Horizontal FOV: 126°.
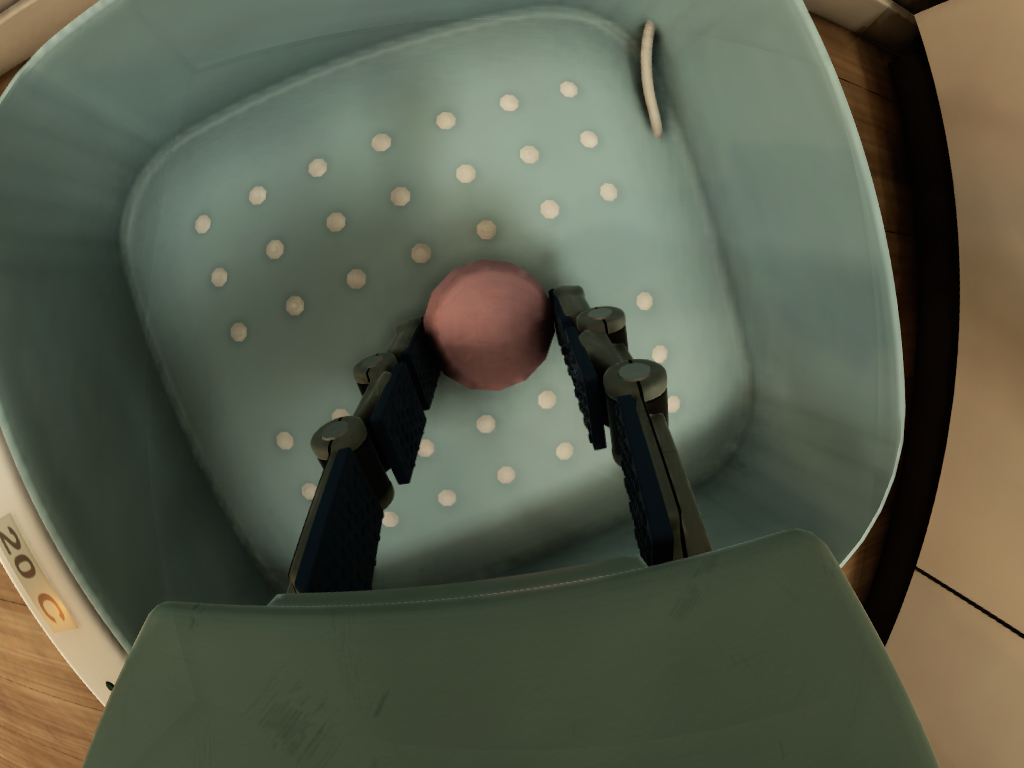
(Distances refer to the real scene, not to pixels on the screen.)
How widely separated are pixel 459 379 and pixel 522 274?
46 millimetres

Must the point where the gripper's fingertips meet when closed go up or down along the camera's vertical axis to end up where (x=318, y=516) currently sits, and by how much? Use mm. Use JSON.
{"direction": "down", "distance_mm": 40}

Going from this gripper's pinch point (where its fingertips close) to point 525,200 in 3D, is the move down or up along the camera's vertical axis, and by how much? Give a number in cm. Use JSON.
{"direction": "up", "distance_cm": 7.8}

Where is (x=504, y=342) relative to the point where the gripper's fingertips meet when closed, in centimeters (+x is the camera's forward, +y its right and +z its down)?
(-1.1, 0.4, -0.2)

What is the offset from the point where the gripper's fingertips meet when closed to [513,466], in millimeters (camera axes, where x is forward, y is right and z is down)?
(71, 8, 55)

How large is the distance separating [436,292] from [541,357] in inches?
1.81

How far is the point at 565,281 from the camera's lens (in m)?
0.227

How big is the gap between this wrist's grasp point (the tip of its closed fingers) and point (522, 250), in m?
0.075

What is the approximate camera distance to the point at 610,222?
0.738 feet

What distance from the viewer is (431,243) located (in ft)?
0.698

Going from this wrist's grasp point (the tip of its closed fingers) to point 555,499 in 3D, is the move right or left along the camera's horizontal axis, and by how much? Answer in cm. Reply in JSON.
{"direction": "right", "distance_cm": 3.1}

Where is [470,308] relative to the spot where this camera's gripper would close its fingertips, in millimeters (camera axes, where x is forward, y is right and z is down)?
(-12, -7, -14)

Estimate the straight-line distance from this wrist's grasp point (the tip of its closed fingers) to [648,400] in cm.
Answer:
7.6

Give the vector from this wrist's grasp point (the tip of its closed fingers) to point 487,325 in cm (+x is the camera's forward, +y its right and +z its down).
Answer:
(-1.3, -0.1, -0.8)

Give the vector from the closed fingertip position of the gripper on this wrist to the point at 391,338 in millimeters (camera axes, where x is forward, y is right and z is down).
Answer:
(48, -51, -10)

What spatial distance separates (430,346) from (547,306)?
1.82 inches

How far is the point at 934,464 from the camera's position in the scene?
31.0 cm

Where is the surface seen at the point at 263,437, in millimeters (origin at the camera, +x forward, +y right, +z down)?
(215, -128, 27)

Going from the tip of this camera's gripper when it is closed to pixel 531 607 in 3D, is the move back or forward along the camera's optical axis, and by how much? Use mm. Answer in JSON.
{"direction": "back", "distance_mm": 126}

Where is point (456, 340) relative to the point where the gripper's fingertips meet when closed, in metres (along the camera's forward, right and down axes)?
(-0.009, -0.012, -0.003)
